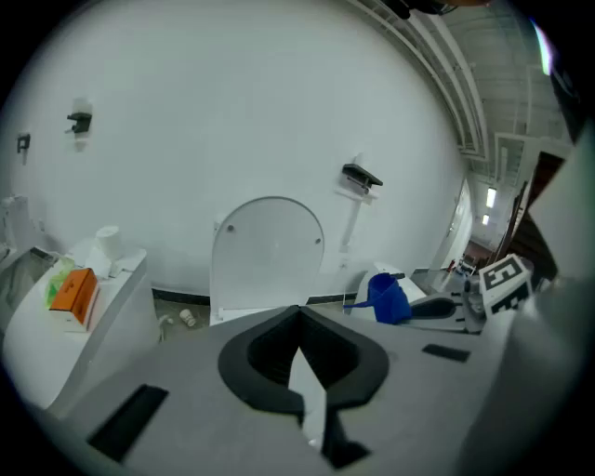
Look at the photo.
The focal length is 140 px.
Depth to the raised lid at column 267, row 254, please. 41.0 centimetres
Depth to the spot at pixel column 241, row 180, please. 62.4 centimetres
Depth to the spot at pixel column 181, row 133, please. 44.1 centimetres
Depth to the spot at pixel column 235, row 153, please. 56.8 centimetres
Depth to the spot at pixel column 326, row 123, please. 62.6 centimetres
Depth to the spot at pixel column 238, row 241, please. 35.8 centimetres
